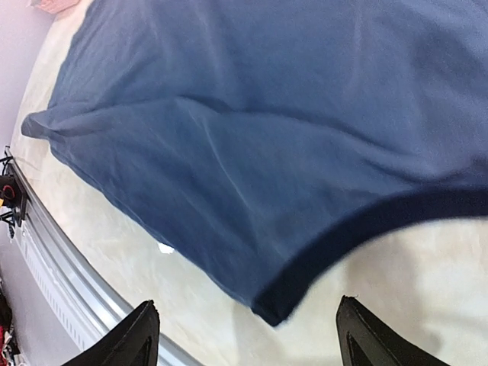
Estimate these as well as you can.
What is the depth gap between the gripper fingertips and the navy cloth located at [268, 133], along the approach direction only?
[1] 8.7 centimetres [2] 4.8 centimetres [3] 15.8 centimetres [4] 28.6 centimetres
1
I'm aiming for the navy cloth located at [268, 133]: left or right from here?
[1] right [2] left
1
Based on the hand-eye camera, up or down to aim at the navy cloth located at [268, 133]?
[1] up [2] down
1
